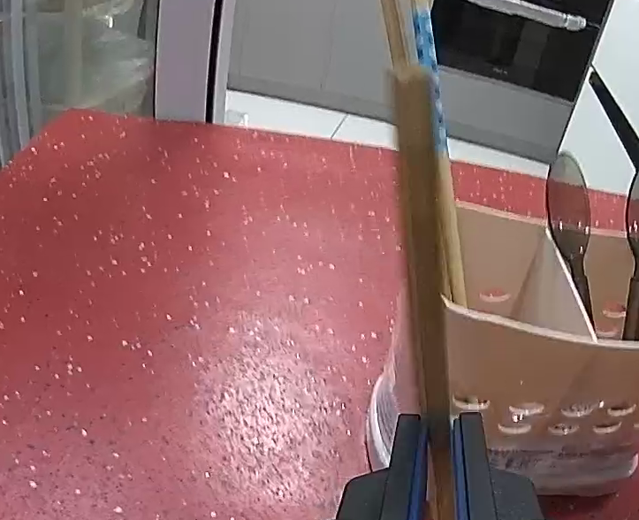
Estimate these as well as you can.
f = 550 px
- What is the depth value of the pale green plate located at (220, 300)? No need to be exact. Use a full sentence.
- I'd need a view that shows the pale green plate, and this one doesn't.
- Give the pixel coordinates of the beige utensil holder.
- (621, 365)
